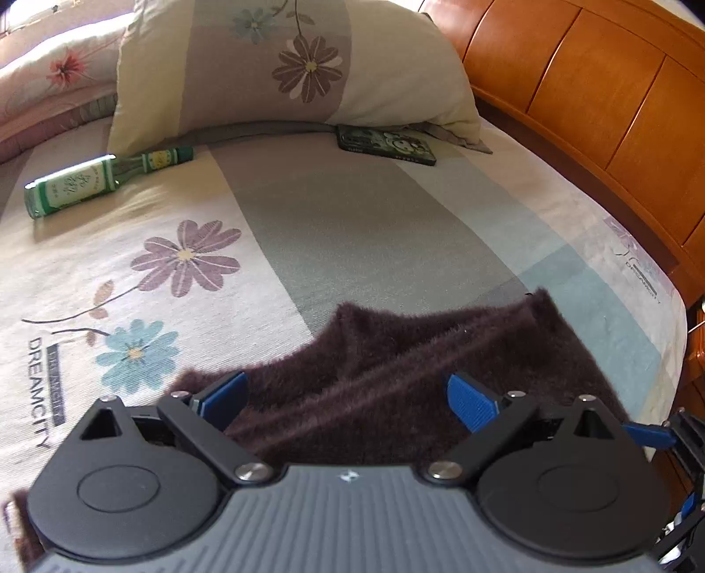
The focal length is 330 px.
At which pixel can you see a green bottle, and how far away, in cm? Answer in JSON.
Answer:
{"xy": [92, 180], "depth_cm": 29.4}

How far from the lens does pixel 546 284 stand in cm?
35.0

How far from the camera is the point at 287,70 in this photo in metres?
0.379

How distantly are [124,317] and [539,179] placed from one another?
722mm

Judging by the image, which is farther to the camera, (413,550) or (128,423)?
(128,423)

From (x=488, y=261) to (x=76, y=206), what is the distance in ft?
1.687

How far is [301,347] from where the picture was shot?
238 millimetres

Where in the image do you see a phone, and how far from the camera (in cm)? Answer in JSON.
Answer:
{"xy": [385, 143], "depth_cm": 48.0}

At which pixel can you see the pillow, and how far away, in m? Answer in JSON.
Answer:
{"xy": [282, 71], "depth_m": 0.377}

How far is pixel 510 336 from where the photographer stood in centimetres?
22.9

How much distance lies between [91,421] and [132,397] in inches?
5.85

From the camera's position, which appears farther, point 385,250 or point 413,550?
point 385,250

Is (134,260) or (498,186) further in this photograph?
(498,186)

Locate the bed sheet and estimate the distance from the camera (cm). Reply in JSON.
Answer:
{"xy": [352, 229], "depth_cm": 34.3}

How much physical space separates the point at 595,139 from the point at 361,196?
634 millimetres

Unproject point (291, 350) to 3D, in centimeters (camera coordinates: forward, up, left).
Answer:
(24.2, -4.2, 4.4)

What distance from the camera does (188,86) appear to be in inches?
13.10

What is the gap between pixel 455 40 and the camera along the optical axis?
74.5 cm

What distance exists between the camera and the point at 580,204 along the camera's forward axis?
54.2 cm

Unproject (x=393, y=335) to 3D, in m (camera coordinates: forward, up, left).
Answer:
(0.248, -0.031, -0.034)

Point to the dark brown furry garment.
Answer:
(396,375)

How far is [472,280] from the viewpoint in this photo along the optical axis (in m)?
0.327
